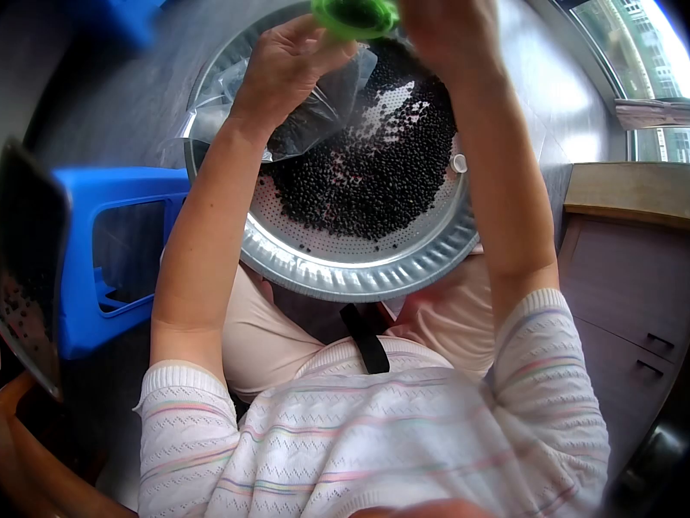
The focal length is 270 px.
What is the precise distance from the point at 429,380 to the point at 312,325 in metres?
0.57

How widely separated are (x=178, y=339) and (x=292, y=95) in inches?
8.84

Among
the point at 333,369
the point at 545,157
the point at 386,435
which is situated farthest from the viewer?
the point at 545,157

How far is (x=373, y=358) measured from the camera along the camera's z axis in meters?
0.34

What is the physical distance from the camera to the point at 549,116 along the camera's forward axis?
78.0 centimetres

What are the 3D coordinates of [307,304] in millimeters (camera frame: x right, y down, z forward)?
(-108, 132, 762)

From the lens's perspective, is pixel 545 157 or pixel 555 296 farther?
pixel 545 157

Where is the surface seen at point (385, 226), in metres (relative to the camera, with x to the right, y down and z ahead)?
(0.064, -0.050, 0.415)

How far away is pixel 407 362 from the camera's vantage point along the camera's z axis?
1.150 feet

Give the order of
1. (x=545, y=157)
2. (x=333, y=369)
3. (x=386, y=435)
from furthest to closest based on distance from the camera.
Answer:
(x=545, y=157)
(x=333, y=369)
(x=386, y=435)

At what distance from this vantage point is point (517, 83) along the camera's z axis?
737 millimetres

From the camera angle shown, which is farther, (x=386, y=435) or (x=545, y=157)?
(x=545, y=157)

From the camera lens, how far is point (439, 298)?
43.2cm

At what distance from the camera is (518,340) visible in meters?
0.18

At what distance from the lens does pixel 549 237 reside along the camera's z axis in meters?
0.19

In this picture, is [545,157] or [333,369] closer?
[333,369]

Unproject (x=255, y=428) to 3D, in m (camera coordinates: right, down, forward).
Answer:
(-0.073, 0.145, 0.183)

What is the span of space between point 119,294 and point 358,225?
2.575ft

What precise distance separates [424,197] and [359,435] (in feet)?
1.16

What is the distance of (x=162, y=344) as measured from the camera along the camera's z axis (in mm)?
186

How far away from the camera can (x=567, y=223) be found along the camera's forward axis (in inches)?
35.62

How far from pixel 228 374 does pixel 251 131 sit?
0.982 feet

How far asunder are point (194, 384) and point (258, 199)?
0.929 ft
